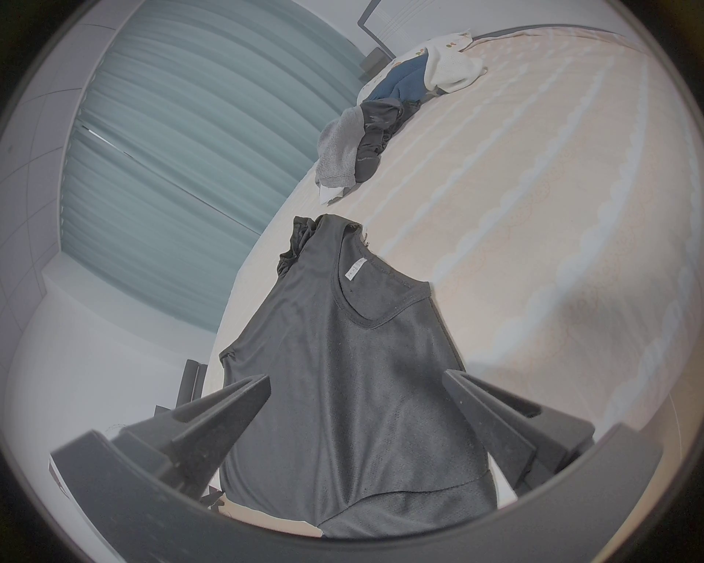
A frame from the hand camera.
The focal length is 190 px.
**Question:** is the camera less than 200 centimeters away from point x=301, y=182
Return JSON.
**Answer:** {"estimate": true}

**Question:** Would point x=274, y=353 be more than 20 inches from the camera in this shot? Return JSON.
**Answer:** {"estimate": false}

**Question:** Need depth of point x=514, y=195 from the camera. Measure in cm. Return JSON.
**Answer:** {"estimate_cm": 11.6}

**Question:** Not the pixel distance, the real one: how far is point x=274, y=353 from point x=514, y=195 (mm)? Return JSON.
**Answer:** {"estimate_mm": 367}

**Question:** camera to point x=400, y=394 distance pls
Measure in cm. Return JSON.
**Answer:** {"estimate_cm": 12.2}

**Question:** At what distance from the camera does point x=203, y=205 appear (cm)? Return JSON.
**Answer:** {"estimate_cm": 127.3}

